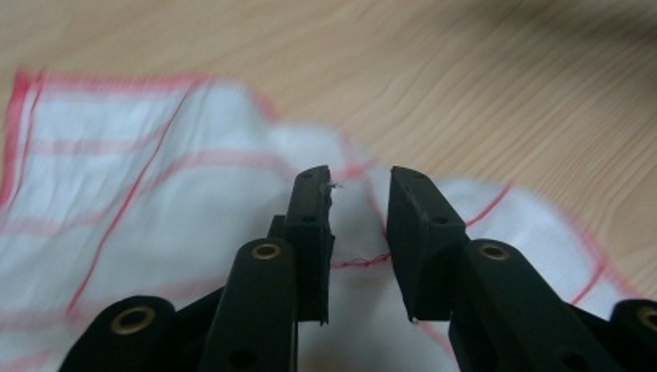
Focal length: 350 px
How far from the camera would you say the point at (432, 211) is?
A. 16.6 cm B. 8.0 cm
B
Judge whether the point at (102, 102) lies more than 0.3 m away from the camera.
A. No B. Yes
A
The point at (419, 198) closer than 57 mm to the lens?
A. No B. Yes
A
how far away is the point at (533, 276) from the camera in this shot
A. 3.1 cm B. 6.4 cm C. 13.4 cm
B
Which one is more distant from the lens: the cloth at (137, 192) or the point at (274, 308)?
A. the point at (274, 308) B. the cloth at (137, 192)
B
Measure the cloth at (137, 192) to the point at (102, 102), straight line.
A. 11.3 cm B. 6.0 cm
B
